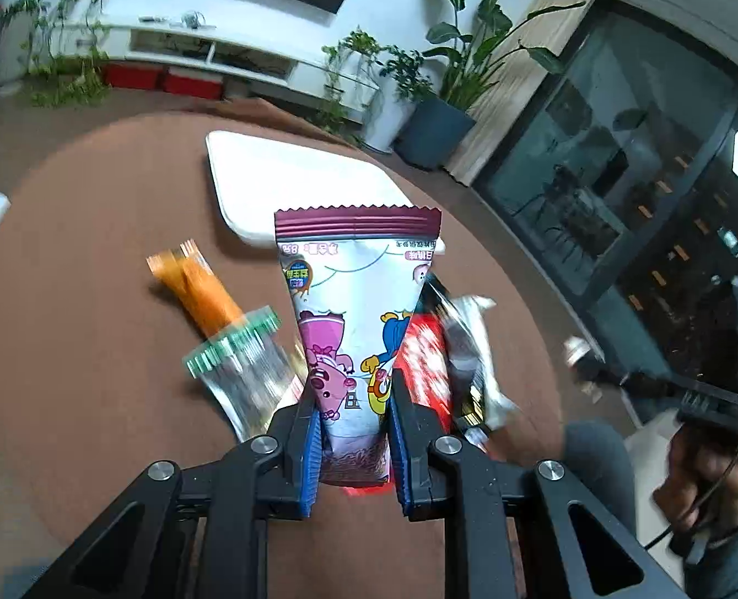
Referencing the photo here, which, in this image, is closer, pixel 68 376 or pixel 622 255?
pixel 68 376

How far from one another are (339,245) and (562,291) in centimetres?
306.0

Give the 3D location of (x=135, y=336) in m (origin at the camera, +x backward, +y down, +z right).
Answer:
(-0.210, 0.028, -0.173)

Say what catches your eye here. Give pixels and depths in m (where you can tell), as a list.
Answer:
- orange stick pack [199, 287]: 0.226 m
- round brown table [89, 381]: 0.167 m
- green-edged clear pack [244, 375]
- white tray [299, 183]: 0.469 m
- low white TV shelf [199, 45]: 1.501 m

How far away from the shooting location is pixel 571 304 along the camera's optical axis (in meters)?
2.582

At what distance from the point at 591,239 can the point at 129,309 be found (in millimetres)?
3266

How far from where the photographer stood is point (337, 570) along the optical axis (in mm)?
171

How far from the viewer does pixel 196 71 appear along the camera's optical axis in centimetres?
156.7

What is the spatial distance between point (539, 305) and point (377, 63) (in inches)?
79.84

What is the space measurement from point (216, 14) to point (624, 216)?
3.541 m

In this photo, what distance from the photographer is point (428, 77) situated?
2215 millimetres

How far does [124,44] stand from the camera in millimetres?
1169

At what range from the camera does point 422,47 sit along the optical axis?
2.101 m

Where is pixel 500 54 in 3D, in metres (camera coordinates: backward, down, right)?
(-2.153, -2.034, 1.132)

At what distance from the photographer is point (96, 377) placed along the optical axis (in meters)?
0.172

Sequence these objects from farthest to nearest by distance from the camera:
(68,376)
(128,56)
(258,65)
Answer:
(258,65)
(128,56)
(68,376)

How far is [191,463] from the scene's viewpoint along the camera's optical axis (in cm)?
17.6

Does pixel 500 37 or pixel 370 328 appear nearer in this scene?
pixel 370 328
